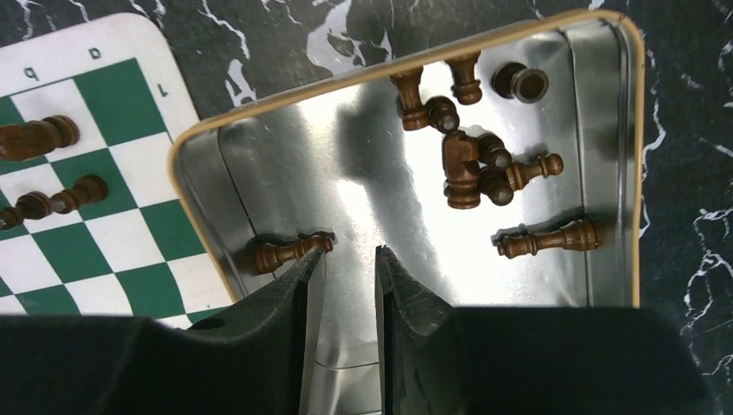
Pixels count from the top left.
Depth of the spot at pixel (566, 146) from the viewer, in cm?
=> ~19.2 centimeters
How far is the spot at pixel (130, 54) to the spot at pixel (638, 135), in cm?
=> ~22.8 centimeters
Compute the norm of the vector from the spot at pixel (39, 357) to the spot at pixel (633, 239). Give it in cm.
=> ~18.4 centimeters
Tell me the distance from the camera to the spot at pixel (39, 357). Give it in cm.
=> ~3.1 centimeters
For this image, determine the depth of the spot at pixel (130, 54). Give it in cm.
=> ~18.4 centimeters
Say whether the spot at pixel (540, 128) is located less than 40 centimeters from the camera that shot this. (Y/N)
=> Y
